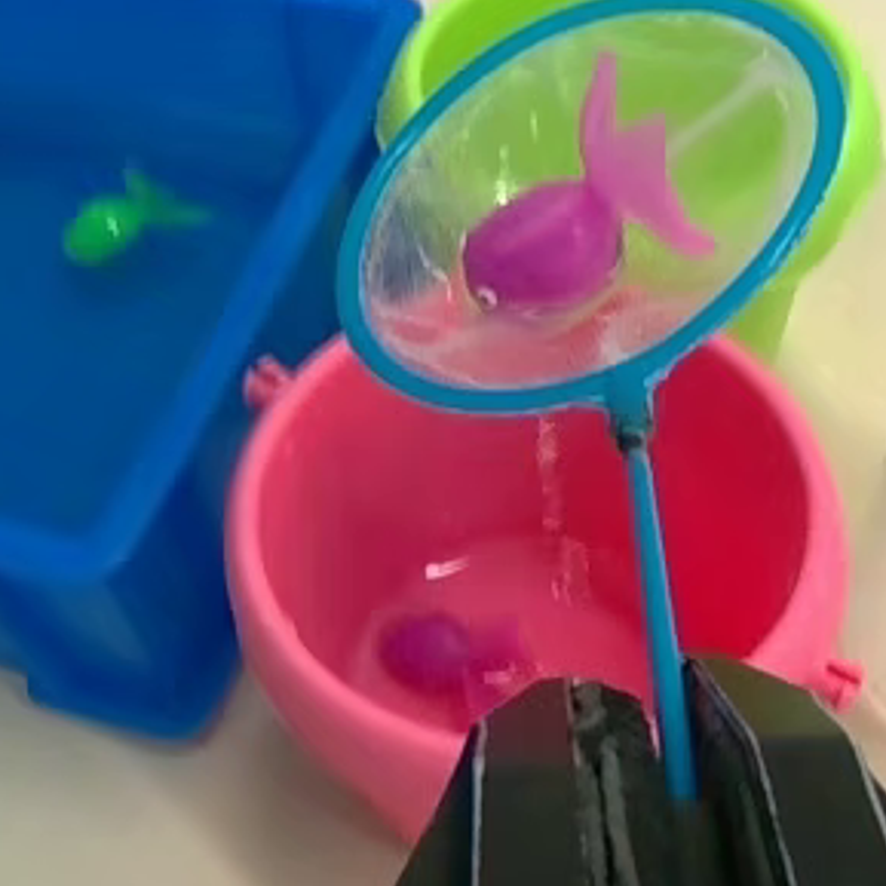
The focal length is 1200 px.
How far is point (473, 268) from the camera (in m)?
0.18
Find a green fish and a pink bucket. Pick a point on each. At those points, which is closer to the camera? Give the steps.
Green fish: pixel (108, 225), depth ≈ 34.1 cm
Pink bucket: pixel (378, 504), depth ≈ 25.9 cm
Compare the depths: 25.9 < 34.1
Closer: pink bucket
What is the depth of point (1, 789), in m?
0.27
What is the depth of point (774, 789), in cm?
6.8
